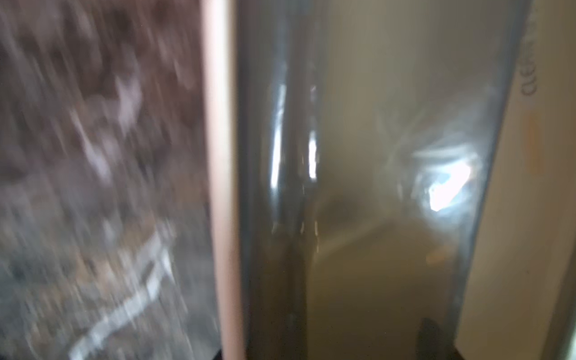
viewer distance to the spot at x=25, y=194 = 15.7 centimetres
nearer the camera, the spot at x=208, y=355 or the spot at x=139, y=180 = the spot at x=139, y=180
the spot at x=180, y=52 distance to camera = 11.8 centimetres
